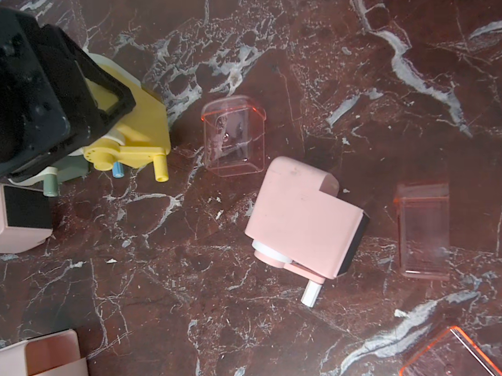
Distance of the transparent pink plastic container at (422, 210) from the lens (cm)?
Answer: 19.6
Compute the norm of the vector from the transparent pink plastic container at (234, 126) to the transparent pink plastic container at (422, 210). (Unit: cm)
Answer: 16.9
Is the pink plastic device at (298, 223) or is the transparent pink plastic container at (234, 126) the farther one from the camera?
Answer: transparent pink plastic container
